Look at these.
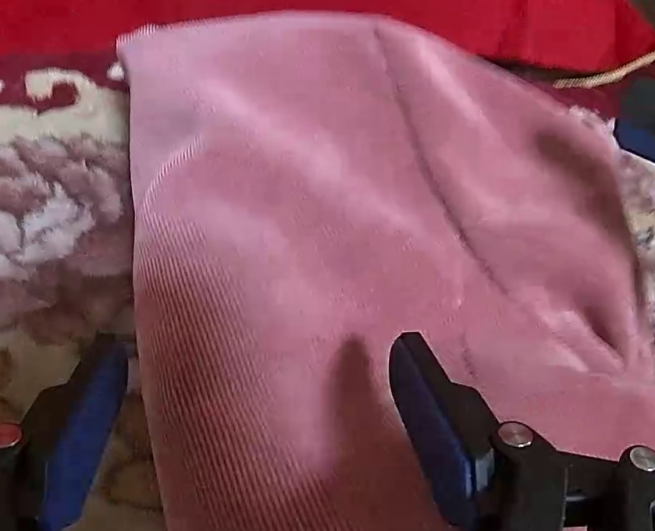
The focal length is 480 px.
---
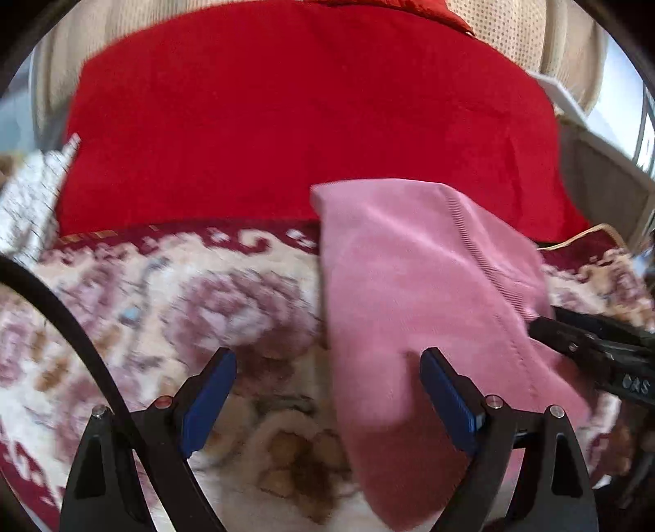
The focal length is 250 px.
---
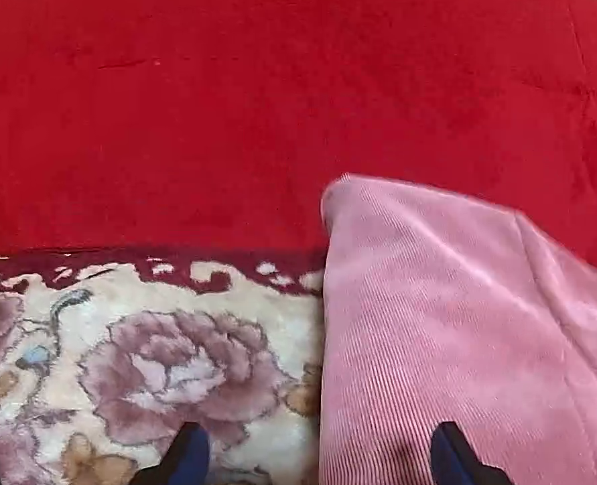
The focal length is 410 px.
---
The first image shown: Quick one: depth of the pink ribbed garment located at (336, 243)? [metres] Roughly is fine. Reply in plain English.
The pink ribbed garment located at (336, 243) lies at roughly 0.16 meters from the camera.

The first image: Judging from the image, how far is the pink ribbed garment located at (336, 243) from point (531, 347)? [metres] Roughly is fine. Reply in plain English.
Point (531, 347) lies at a distance from the pink ribbed garment located at (336, 243) of about 0.08 meters.

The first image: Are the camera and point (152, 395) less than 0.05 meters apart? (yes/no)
No.

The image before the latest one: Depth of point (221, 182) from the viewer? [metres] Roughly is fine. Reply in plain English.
The image puts point (221, 182) at a depth of 0.35 meters.

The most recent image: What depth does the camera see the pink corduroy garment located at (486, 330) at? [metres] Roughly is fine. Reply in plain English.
The distance from the camera to the pink corduroy garment located at (486, 330) comes out to 0.18 meters.

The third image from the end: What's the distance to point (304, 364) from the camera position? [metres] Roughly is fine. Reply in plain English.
Seen from the camera, point (304, 364) lies at a depth of 0.13 meters.

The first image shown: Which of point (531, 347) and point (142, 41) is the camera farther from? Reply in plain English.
Between point (142, 41) and point (531, 347), the one that lies farther from the camera is point (142, 41).

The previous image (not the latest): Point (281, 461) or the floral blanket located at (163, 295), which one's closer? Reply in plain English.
In the comparison between the floral blanket located at (163, 295) and point (281, 461), the closer to the camera is point (281, 461).

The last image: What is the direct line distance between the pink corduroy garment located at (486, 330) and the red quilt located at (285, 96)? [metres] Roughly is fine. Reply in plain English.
A straight line from the pink corduroy garment located at (486, 330) to the red quilt located at (285, 96) would be 0.37 meters long.

